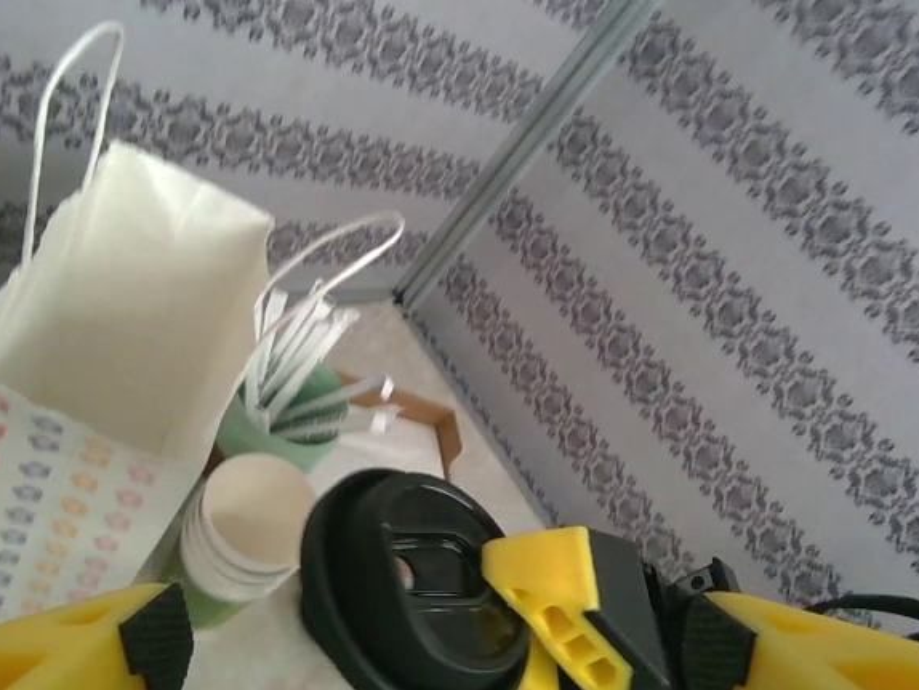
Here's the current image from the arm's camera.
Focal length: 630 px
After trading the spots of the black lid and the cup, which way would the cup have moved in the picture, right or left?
right
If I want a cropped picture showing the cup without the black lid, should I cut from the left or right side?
right
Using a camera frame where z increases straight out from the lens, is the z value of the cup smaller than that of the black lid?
no
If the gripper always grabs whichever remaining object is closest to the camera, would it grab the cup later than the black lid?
yes
